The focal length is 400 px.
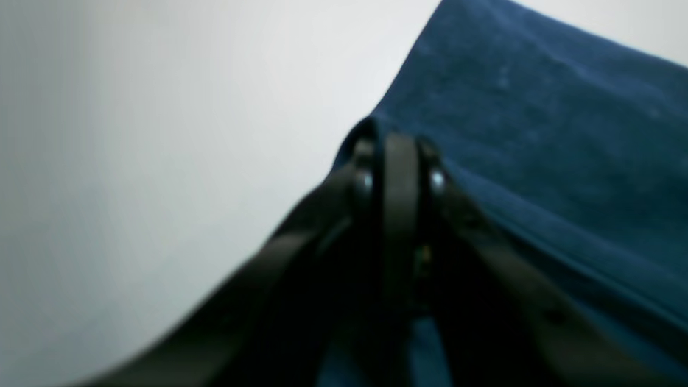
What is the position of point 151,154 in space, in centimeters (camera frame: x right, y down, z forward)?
(-7.4, -1.5, 16.4)

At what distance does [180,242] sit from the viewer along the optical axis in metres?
0.15

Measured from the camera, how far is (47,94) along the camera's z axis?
0.576ft

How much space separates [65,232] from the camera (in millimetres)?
157

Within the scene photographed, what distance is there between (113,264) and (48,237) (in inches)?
1.07

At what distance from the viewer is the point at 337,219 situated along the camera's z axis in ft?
0.30

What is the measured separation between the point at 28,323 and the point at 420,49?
17.7 cm

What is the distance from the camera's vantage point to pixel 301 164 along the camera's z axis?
157 mm

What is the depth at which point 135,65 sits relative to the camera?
0.18 metres

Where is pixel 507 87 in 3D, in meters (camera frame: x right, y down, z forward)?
(0.067, -0.043, 0.156)

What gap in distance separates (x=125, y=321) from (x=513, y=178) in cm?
14.7

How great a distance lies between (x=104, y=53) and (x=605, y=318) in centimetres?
22.3

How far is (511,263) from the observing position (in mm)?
71

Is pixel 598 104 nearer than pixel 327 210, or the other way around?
pixel 327 210

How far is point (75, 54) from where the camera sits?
7.13 inches

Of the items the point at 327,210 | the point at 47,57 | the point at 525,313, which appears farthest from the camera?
the point at 47,57

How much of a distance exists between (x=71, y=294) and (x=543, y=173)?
17.6cm

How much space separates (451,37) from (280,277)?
140 millimetres

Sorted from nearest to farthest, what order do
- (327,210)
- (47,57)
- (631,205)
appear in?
1. (327,210)
2. (631,205)
3. (47,57)

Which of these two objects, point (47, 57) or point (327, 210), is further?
point (47, 57)

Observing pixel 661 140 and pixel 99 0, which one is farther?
pixel 99 0

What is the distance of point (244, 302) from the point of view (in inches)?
2.53

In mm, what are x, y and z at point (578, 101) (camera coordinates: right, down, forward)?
(94, -37, 150)
